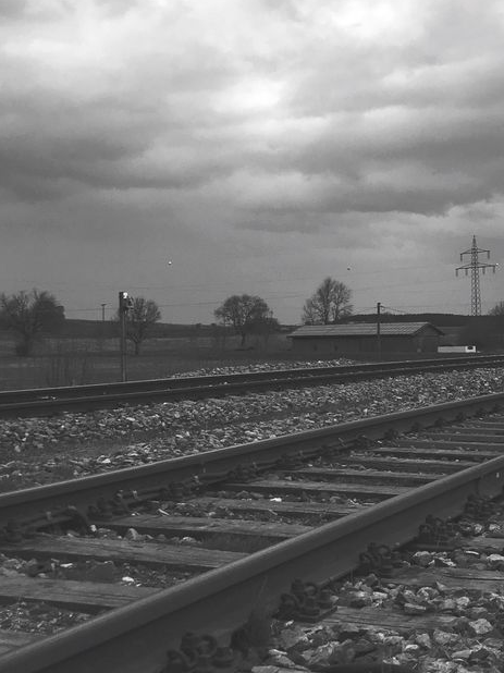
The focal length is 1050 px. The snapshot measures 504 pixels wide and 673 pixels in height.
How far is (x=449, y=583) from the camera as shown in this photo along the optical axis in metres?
5.73

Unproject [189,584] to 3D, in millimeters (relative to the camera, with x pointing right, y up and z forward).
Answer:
(-263, -1064, 4592)

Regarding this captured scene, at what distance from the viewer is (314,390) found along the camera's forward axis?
20.6m

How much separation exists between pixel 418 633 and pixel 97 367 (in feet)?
128

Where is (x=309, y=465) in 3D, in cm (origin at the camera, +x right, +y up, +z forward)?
(55, -121, 991)

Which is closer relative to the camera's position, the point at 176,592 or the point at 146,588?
the point at 176,592

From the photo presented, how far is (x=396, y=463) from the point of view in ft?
32.8

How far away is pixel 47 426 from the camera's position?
44.2 feet

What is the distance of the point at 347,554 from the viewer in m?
5.98

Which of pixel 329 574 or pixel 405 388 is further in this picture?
pixel 405 388

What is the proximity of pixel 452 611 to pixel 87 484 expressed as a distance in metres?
3.27

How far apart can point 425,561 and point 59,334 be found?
74582mm

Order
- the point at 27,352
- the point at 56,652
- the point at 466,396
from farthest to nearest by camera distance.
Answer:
1. the point at 27,352
2. the point at 466,396
3. the point at 56,652

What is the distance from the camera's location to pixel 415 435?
1251 centimetres

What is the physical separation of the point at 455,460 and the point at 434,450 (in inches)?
21.3

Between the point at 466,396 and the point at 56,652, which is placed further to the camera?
the point at 466,396

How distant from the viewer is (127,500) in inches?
304

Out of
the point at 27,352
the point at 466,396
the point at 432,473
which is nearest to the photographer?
the point at 432,473

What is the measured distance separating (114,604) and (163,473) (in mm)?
3355

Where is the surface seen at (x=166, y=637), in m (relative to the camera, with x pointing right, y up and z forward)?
(-0.34, -1.21, 4.33)

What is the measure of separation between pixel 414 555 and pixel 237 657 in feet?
7.28

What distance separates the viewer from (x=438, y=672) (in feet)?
13.7

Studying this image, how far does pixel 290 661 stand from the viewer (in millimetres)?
4368
